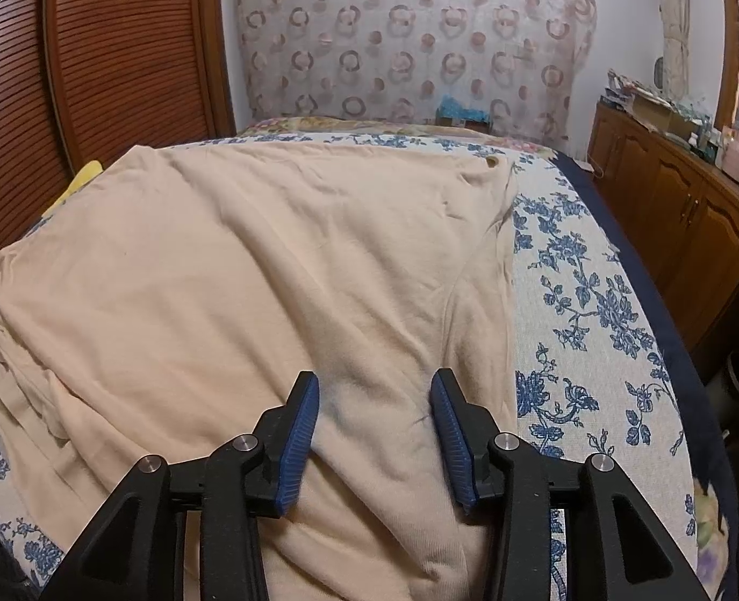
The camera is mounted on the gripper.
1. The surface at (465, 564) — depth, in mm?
It's about 67 millimeters away.
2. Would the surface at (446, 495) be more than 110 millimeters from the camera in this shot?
No.
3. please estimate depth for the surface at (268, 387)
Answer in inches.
5.0 inches from the camera.
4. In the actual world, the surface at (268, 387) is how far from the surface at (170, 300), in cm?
It's about 8.9 centimeters.
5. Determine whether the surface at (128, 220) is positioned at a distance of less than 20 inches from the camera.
Yes.
